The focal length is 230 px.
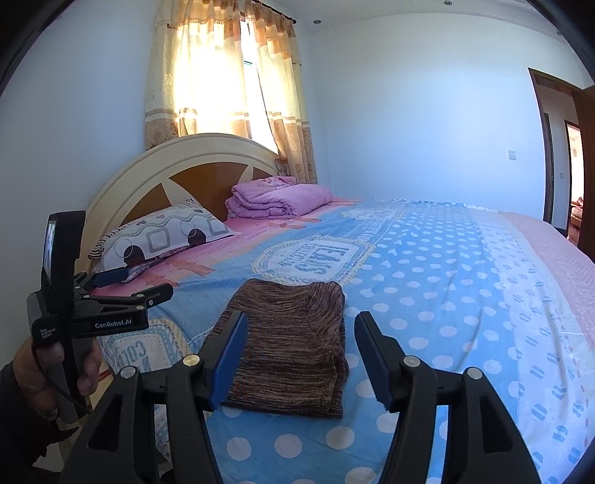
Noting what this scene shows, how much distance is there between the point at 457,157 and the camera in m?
1.656

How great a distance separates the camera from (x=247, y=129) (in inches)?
53.68

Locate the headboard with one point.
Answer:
(186, 157)

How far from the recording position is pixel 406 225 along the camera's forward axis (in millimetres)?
823

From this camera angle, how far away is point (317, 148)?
2.163 m

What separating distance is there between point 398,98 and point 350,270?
220.3 cm

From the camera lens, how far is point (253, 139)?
4.695 feet

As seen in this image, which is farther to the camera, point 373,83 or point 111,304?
point 373,83

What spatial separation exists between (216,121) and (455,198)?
2.162 meters

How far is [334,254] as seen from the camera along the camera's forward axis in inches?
24.94

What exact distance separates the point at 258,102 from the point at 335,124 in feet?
3.861

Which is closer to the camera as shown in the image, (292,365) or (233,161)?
(292,365)

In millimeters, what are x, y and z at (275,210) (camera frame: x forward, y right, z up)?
(1167, -127, 239)

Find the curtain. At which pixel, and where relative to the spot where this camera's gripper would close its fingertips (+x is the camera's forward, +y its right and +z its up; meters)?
(223, 79), offset (0.990, -0.512, 1.220)

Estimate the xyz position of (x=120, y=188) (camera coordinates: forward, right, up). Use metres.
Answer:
(0.771, -0.823, 0.311)

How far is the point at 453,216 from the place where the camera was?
92.7cm

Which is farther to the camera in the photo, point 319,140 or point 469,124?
point 319,140

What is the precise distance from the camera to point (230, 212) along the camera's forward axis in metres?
1.313

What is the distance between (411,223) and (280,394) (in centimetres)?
83.0
